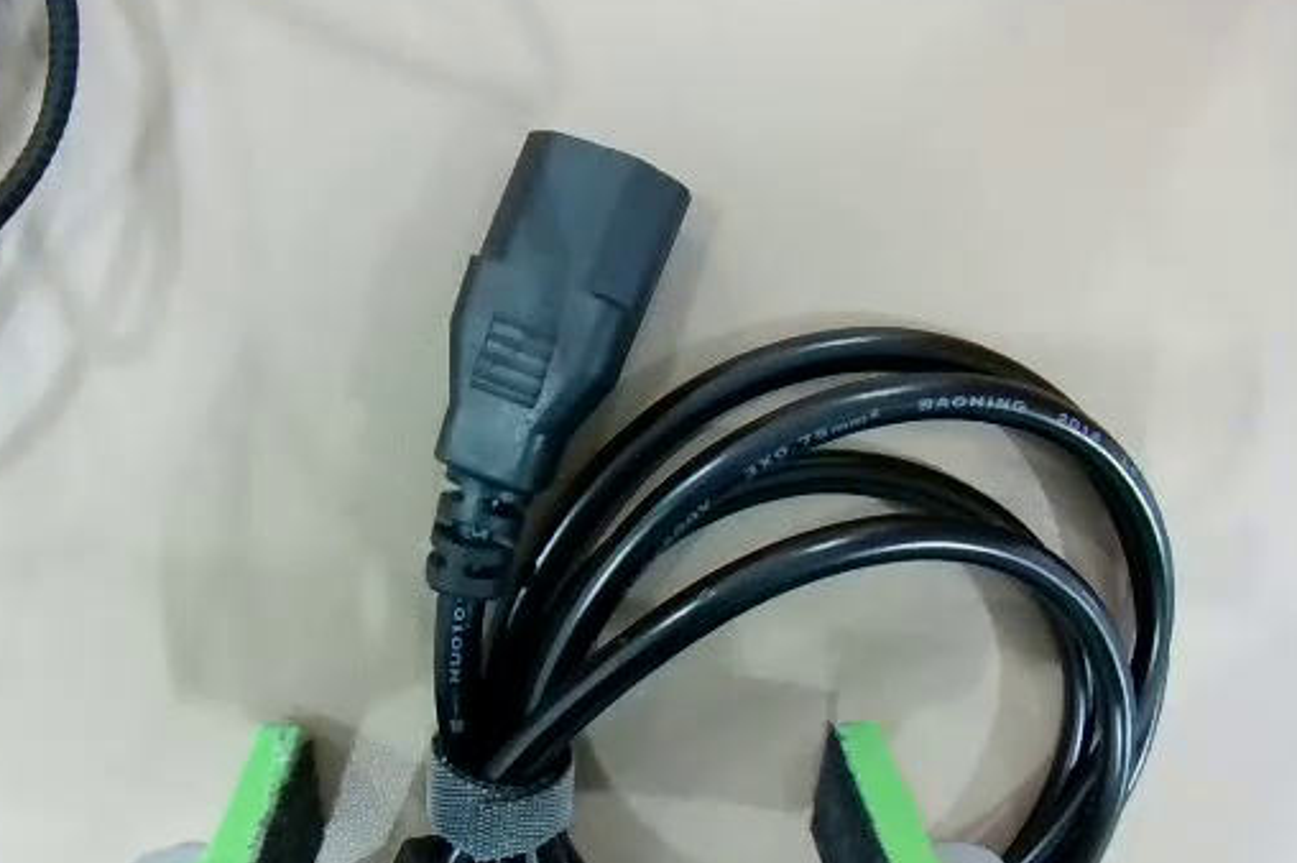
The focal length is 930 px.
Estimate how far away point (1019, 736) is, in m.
0.149
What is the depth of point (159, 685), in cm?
14.4
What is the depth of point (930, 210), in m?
0.126
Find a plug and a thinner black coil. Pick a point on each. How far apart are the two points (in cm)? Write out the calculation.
Plug: at (565, 271), depth ≈ 11.3 cm
Thinner black coil: at (529, 680), depth ≈ 12.9 cm
Difference across the image ≈ 5.4 cm
Depth difference = 12.9 - 11.3 = 1.6 cm
Straight-line distance = √(difference across the image² + depth difference²) = √(5.4² + 1.6²) = 5.6 cm
